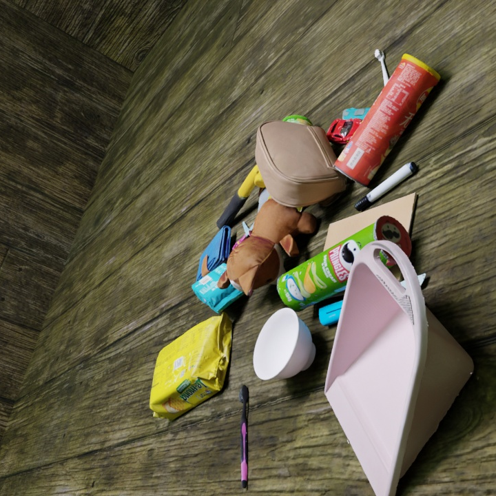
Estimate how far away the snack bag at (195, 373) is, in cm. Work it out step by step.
Edges: (226, 314), (154, 417)
Actual span across the line of sight: about 25.7 cm
Apparent span = sqrt((226 - 154)^2 + (417 - 314)^2) = 126 px
Focal length: about 630 px
Depth = focal length * actual span / apparent span = 630 * 25.7 / 126 = 128.5 cm
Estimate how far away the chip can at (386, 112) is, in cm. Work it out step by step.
Edges: (424, 63), (350, 179)
Actual span across the line of sight: about 22.8 cm
Apparent span = sqrt((424 - 350)^2 + (179 - 63)^2) = 138 px
Depth = focal length * actual span / apparent span = 630 * 22.8 / 138 = 104.1 cm
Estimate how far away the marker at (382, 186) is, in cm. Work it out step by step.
Edges: (355, 208), (416, 164)
Actual span across the line of sight: about 12.1 cm
Apparent span = sqrt((416 - 355)^2 + (208 - 164)^2) = 75 px
Depth = focal length * actual span / apparent span = 630 * 12.1 / 75 = 101.6 cm
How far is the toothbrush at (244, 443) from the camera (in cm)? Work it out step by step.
Edges: (243, 384), (243, 488)
Actual span across the line of sight: about 17.6 cm
Apparent span = 488 - 384 = 104 px
Depth = focal length * actual span / apparent span = 630 * 17.6 / 104 = 106.6 cm
